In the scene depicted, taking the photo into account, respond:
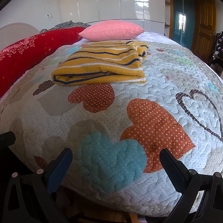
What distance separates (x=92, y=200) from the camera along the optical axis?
0.120 metres

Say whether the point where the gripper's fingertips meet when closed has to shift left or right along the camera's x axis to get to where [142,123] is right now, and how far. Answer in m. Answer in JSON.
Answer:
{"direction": "right", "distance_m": 0.036}

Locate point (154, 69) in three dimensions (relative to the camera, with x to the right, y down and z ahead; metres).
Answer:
(0.117, -0.120, 0.260)

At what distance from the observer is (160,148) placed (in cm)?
12.5

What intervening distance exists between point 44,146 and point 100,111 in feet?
0.373

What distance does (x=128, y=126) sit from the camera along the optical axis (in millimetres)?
142

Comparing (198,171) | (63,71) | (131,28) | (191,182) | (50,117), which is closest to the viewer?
(191,182)

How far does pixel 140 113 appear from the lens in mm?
155

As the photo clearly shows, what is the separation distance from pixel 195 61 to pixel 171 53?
0.410ft

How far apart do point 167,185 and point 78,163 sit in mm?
131

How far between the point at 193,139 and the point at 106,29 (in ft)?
2.410

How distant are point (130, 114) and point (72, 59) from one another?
188 mm

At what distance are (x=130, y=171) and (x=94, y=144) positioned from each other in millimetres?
60

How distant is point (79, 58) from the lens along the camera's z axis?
21.4 cm

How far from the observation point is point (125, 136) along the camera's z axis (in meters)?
0.136

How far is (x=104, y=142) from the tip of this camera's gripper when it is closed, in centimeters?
1.9

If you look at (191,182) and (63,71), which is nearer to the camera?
(191,182)

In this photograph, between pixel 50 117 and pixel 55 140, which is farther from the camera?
pixel 50 117

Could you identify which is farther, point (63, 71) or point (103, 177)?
point (63, 71)

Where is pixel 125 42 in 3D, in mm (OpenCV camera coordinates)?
(42, -221, 281)

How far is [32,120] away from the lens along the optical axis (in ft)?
0.556

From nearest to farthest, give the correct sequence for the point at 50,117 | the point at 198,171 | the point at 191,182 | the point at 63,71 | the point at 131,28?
the point at 191,182 → the point at 198,171 → the point at 50,117 → the point at 63,71 → the point at 131,28

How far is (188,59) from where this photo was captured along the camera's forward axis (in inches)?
13.41

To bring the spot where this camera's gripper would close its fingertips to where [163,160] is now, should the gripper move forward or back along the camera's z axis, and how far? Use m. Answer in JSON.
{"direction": "back", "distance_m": 0.035}

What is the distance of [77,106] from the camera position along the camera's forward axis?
172 millimetres

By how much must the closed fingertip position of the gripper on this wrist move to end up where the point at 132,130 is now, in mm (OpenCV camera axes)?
(22, -19, 12)

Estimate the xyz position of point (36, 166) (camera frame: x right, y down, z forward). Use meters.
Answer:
(-0.141, 0.099, 0.139)
